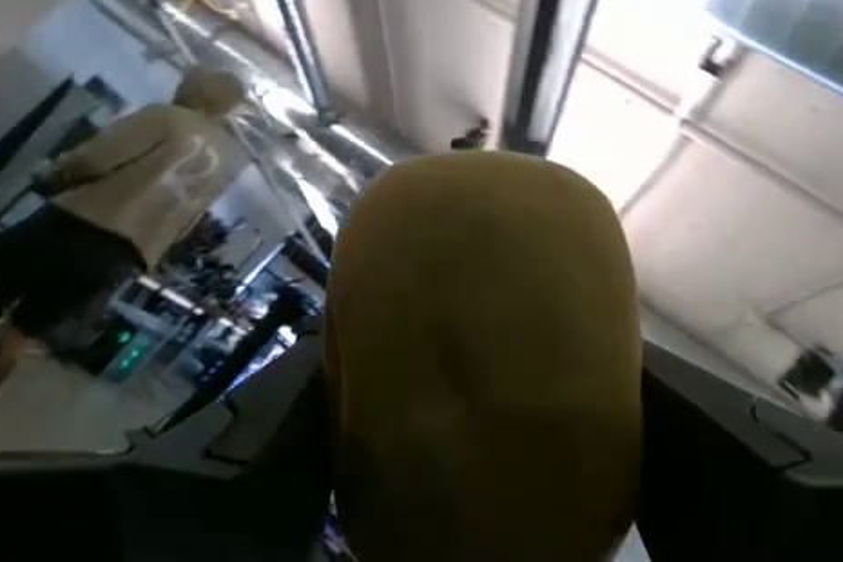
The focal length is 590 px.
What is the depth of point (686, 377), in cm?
8.0
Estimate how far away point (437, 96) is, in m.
3.578
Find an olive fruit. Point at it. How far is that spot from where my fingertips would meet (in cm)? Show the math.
Where the fingertips would meet: pixel (467, 344), depth ≈ 11.0 cm
Olive fruit: pixel (481, 361), depth ≈ 7.7 cm
Ahead = object depth - fingertip depth = 7.7 - 11.0 = -3.3 cm
Right of the fingertips ≈ -0.1 cm
Down from the fingertips ≈ -0.3 cm
Distance = √(ahead² + right² + down²) = √((-3.3)² + (-0.1)² + (-0.3)²) = 3.3 cm
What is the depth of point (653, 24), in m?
2.440
